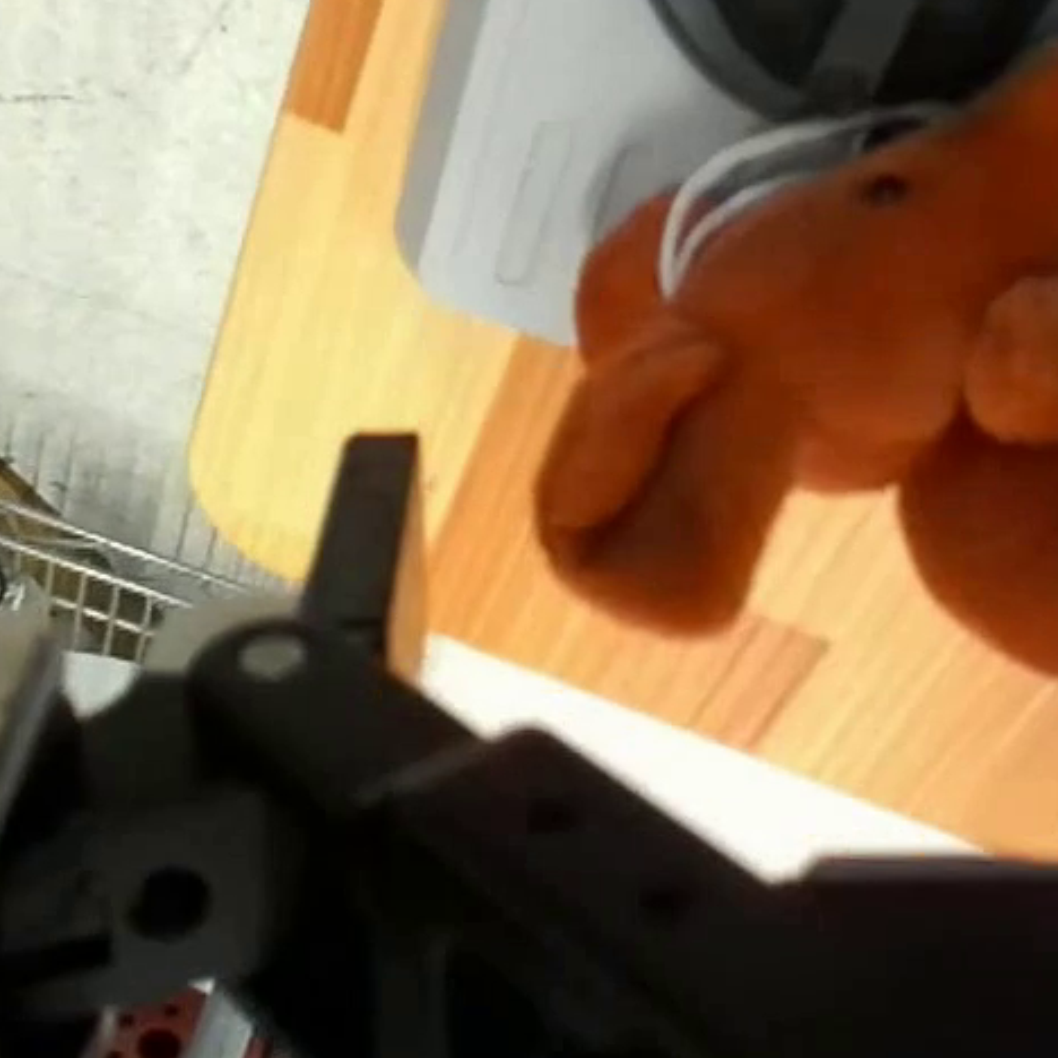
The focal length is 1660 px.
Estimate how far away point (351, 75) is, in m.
0.200
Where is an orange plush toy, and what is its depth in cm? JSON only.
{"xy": [955, 328], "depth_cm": 14.0}
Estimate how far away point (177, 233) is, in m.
0.995
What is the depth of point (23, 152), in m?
0.985
